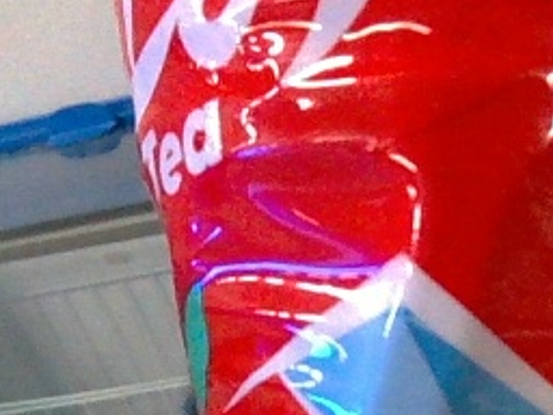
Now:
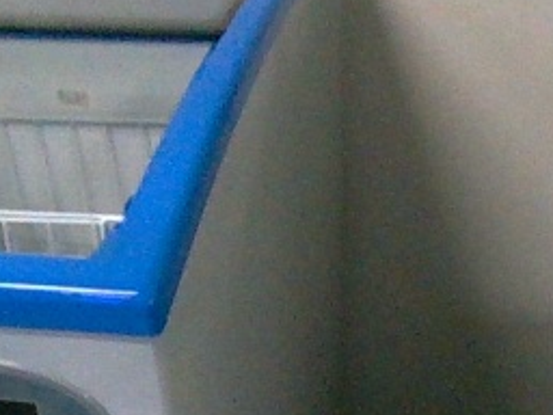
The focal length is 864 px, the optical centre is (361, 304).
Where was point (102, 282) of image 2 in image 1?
out of view
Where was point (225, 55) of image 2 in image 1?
hidden
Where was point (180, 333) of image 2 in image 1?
out of view
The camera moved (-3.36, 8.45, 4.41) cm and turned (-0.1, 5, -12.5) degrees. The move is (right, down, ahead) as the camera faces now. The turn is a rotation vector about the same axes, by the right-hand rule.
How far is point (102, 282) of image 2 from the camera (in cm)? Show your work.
Same point in image 1: out of view, so can't triangulate
Depth by eye ≈ 34.8 cm
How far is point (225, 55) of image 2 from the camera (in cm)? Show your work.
Same point in image 1: hidden, so can't triangulate
Depth by eye ≈ 50.5 cm
